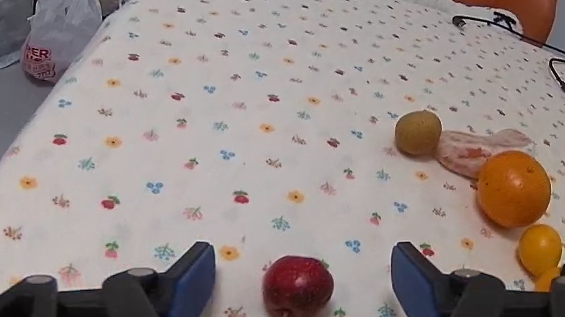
[request] If the orange at (513, 182) should be pushed away from the small red fruit at (297, 286), do the fingers go on its right or left side in the camera image?
[reply] left
[request] From the camera's view, which of right or left makes the statement 'the orange at (513, 182) lies to the ___ of the small red fruit at (297, 286)' true?
[reply] right
[request] Suppose the orange at (513, 182) and the small red fruit at (297, 286) were aligned directly in front of the lens, one behind the other. Which would hide the other, the orange at (513, 182) or the small red fruit at (297, 286)?
[reply] the small red fruit
